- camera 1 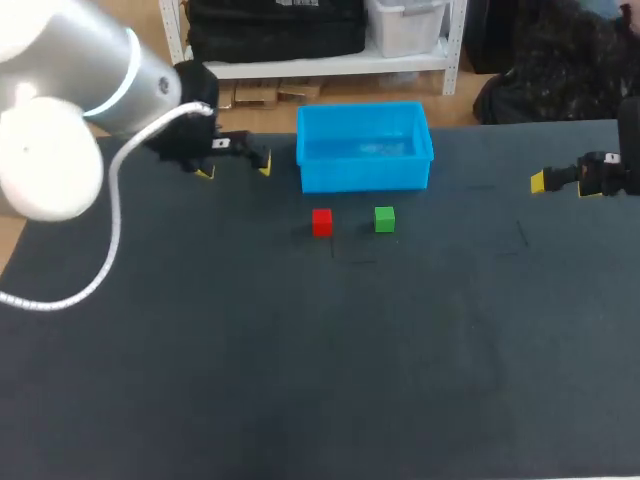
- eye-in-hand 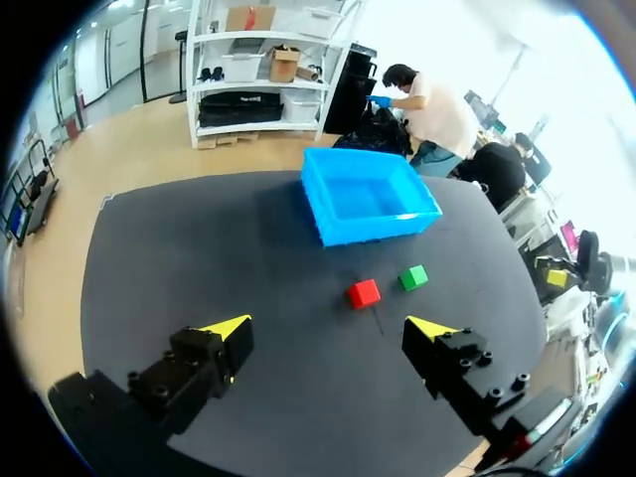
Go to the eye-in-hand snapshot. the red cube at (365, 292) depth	270 mm
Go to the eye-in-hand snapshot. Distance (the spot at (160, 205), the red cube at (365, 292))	372 mm
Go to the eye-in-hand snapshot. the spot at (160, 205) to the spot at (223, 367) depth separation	212 mm
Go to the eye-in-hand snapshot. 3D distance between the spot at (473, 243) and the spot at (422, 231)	183 mm
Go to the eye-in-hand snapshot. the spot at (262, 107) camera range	1361 mm
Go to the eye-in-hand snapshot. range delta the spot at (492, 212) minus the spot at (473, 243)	151 mm
